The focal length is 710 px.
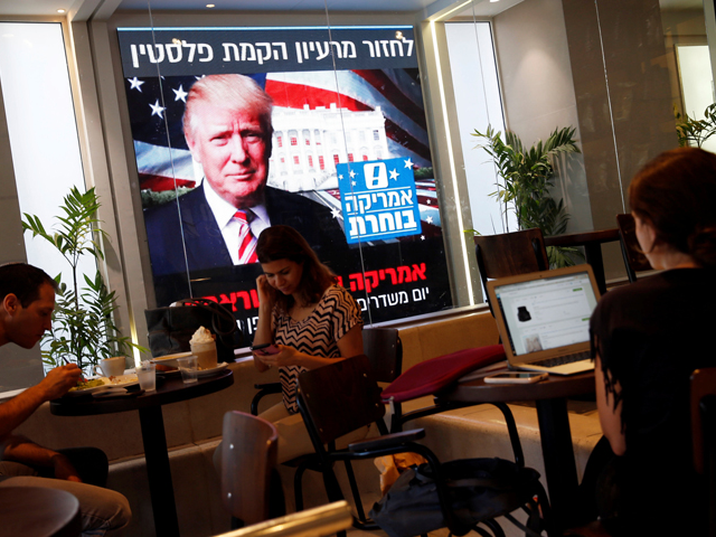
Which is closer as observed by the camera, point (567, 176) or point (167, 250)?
point (167, 250)

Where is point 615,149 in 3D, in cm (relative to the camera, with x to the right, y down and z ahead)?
(235, -108, 654)

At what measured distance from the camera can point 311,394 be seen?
7.17ft

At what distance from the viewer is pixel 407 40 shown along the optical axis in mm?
5829

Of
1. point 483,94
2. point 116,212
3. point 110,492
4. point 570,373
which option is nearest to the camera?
point 570,373

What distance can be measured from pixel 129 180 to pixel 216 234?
72cm

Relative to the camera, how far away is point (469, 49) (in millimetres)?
5999

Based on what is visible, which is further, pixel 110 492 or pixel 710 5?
pixel 710 5

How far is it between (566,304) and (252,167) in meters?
3.69

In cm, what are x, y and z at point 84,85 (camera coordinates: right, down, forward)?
(-193, -129, 501)

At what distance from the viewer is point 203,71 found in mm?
5229

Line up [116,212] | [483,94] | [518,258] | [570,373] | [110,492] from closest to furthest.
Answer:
[570,373]
[110,492]
[518,258]
[116,212]
[483,94]

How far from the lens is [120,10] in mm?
4993

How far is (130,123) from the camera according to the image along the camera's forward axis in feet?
16.6

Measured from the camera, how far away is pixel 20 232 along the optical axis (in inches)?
159

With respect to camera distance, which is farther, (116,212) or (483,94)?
(483,94)

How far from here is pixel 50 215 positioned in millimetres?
4898

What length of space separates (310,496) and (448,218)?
110 inches

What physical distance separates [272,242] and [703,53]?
551 centimetres

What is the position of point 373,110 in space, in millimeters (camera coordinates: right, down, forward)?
(120, -1256, 5663)

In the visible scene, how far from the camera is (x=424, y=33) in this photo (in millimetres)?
5867

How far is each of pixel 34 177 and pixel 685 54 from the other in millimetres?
5759

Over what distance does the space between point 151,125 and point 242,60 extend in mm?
869
